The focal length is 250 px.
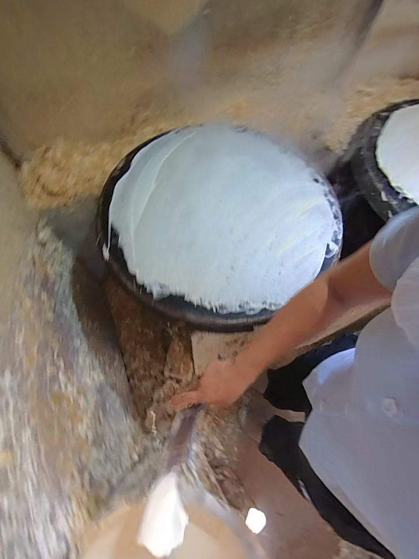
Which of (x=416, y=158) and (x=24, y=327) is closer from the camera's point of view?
(x=24, y=327)

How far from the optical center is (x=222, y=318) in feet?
1.778

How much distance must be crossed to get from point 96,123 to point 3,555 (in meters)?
1.028

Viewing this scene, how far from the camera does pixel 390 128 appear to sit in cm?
91.7

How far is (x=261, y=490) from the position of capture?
106.9 centimetres

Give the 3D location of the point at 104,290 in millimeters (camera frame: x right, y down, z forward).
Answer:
(-511, 52, 1203)

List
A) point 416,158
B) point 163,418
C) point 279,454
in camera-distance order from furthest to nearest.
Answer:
1. point 163,418
2. point 416,158
3. point 279,454

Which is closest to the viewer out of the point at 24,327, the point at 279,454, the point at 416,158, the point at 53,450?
the point at 53,450

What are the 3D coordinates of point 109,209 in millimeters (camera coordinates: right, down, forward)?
(-267, -187, 662)

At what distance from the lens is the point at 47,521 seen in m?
0.375

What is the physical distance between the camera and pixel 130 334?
1.236 m

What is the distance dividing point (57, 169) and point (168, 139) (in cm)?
38.0

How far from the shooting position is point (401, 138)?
89.4cm

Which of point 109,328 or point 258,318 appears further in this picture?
point 109,328

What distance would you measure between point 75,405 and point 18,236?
0.453 metres

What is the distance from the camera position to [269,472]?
1.101 meters

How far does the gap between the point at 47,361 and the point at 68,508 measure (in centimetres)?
27.1

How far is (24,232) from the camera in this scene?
68.7cm

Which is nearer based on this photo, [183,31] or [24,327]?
[24,327]

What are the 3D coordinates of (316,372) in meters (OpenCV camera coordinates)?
(0.197, 0.171, 0.454)

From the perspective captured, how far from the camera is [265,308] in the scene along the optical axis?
55.6 centimetres

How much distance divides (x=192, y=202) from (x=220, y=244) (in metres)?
0.139

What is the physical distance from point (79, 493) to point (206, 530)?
11.42 inches
